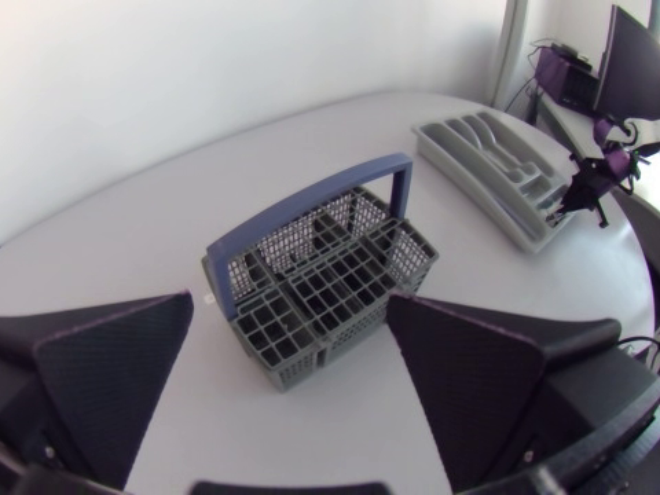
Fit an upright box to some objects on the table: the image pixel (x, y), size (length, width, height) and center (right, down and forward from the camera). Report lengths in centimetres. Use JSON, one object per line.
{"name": "gray dishwasher cutlery basket", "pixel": [311, 275], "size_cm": [40.1, 16.8, 21.5], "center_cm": [4.9, -2.5, 36.9]}

